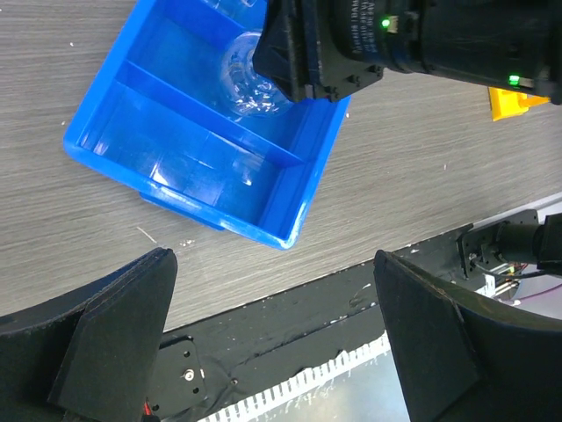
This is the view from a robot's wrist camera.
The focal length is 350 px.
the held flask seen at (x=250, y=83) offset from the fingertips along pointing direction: 20.0 centimetres
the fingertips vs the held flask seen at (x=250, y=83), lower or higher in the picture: Lower
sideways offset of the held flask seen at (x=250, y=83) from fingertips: Left by 2.2 centimetres
